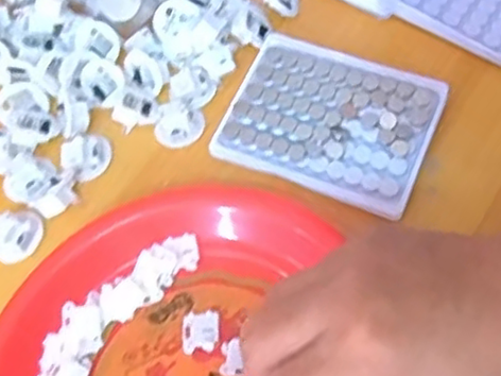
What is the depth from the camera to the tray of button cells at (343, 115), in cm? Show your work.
Opposite edges: (239, 87), (426, 152)
True span across the view ≈ 12.7 cm
Span in pixels = √((426 − 239)² + (152 − 87)²) = 198 px
Focal length ≈ 670 px
Depth = focal length × true span / span in pixels = 670 × 12.7 / 198 = 43.0 cm
